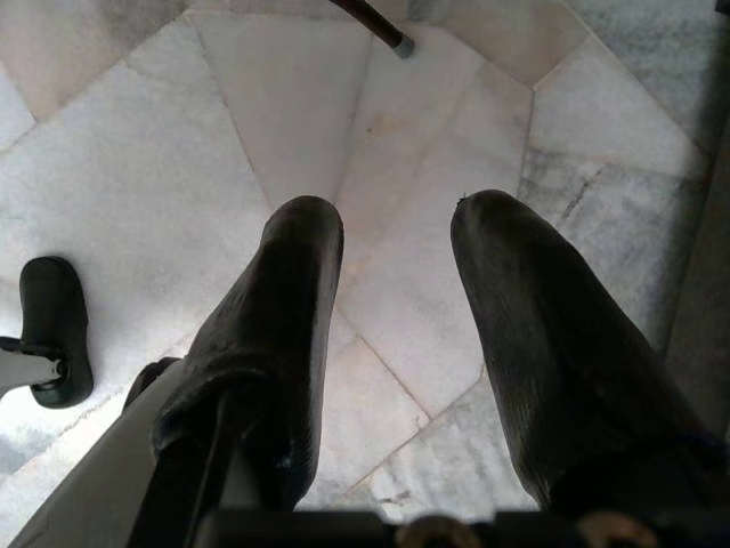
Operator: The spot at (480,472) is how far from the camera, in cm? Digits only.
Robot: 68.2
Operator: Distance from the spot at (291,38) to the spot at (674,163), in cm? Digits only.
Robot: 57.5
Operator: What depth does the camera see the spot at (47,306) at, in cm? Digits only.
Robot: 57.4
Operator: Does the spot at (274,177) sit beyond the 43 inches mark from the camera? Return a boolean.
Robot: False
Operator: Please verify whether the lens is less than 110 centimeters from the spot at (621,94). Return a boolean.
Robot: True
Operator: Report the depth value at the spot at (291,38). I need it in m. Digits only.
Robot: 0.610
